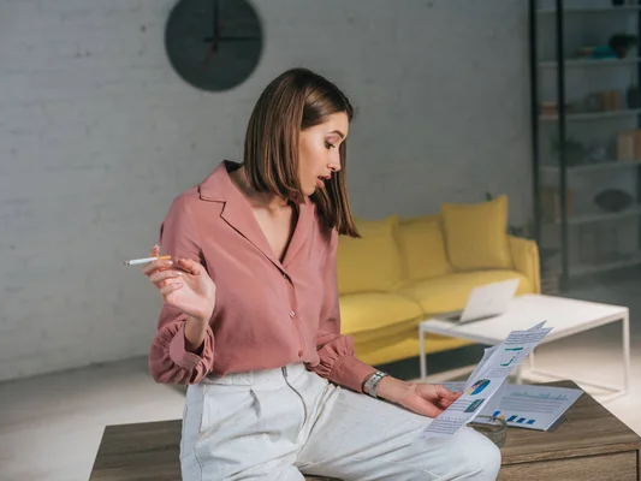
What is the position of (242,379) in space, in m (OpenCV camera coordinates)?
(-0.15, 0.27, 1.92)

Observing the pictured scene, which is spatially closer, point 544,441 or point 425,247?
point 544,441

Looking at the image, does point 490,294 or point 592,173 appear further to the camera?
point 592,173

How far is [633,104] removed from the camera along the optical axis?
688 cm

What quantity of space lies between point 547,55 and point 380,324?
316cm

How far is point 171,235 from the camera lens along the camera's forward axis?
191 centimetres

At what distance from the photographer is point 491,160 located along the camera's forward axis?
21.6 ft

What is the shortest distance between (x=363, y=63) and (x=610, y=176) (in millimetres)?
2294

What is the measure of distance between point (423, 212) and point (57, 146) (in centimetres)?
237

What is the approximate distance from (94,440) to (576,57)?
4.40m

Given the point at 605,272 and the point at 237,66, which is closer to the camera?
the point at 237,66

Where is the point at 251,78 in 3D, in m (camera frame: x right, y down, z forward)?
(-0.39, -0.92, 5.63)

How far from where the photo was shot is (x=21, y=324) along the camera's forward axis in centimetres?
523

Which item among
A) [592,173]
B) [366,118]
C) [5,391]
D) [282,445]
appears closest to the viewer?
[282,445]

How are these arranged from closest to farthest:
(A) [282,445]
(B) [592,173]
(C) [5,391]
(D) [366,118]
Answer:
1. (A) [282,445]
2. (C) [5,391]
3. (D) [366,118]
4. (B) [592,173]

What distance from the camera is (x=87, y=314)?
5.38 m

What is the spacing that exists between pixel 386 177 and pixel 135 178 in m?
1.62

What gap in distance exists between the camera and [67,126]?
5.22 metres

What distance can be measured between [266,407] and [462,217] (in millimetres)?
3476

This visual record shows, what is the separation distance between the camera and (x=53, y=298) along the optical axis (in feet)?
17.4

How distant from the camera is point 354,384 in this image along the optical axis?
212 cm

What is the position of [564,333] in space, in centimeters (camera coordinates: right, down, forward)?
(98, 38, 397)

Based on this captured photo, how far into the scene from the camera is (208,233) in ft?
6.31
